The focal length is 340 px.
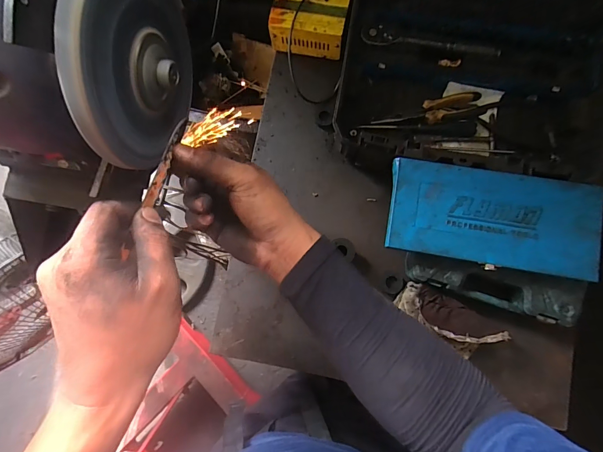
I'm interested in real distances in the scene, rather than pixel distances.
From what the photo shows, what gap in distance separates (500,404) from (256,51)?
1.14 meters

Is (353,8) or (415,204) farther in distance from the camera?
(353,8)

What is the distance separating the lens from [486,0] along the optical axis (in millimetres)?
550

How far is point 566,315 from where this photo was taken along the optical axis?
53.3cm

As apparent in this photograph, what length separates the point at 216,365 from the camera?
3.832 feet

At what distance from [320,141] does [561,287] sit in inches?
18.48

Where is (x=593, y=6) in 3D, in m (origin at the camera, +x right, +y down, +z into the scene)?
(0.474, -0.357, 0.545)

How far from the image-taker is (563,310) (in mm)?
534

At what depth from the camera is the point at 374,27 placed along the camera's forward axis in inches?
24.21

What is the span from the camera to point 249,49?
1113 millimetres

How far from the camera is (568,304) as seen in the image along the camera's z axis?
1.742ft

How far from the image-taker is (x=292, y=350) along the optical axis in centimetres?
60.2

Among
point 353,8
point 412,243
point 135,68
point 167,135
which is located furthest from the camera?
point 353,8

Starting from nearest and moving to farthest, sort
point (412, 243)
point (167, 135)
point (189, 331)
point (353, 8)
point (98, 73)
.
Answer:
point (98, 73)
point (167, 135)
point (412, 243)
point (353, 8)
point (189, 331)

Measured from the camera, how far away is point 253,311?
614mm

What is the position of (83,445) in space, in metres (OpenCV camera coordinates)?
(-0.138, 0.138, 0.212)

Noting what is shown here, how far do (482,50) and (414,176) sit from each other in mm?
271

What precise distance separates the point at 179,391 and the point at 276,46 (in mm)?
1142

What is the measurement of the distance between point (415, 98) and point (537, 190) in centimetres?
26.8

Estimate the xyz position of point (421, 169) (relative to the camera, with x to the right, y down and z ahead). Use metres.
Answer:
(0.195, -0.091, 0.543)

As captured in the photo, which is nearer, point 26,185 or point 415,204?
point 26,185

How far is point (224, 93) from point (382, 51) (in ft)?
2.26

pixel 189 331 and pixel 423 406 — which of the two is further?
pixel 189 331
